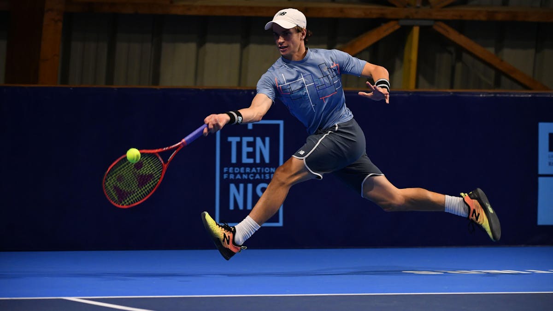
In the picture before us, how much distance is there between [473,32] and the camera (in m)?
22.3

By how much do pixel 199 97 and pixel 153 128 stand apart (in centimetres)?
49

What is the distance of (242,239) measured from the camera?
10.4 m

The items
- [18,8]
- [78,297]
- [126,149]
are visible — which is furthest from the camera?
[18,8]

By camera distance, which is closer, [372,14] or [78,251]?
[78,251]

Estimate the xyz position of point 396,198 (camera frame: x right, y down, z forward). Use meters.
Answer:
(0.84, 0.30, 10.91)

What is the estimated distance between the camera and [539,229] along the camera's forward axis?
14516 millimetres

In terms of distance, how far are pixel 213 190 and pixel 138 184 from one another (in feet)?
11.5

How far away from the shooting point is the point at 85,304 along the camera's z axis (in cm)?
915

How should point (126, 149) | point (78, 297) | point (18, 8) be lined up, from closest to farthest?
point (78, 297)
point (126, 149)
point (18, 8)

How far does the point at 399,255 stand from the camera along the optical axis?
13.6m

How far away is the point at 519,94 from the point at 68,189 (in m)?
4.17

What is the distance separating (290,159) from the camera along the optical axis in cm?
1030

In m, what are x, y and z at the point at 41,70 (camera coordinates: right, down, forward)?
(-2.89, -1.04, 19.30)

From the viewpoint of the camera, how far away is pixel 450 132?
14.3 m

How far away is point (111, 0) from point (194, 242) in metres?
6.84

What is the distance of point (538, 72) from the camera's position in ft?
74.3

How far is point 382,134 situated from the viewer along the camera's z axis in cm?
1420

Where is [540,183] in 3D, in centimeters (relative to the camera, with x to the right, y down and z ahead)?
(242, 25, 1437)

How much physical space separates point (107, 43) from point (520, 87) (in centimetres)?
593

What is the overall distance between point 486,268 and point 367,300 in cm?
299

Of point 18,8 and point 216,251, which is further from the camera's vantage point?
point 18,8

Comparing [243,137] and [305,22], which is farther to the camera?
[243,137]
